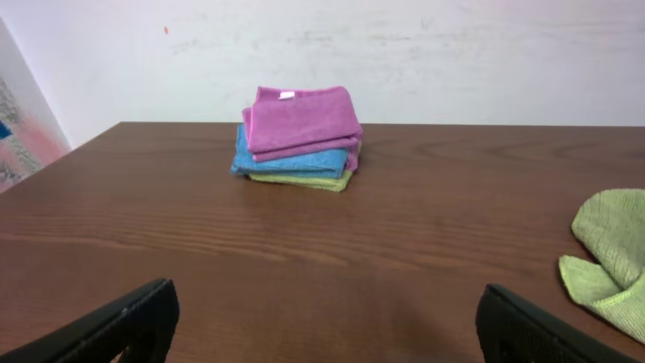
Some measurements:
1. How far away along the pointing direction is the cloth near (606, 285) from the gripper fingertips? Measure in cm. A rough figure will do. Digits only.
14
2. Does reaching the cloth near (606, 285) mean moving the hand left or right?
right
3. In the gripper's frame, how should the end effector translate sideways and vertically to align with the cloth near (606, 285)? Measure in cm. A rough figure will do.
25 to the right; 13 down
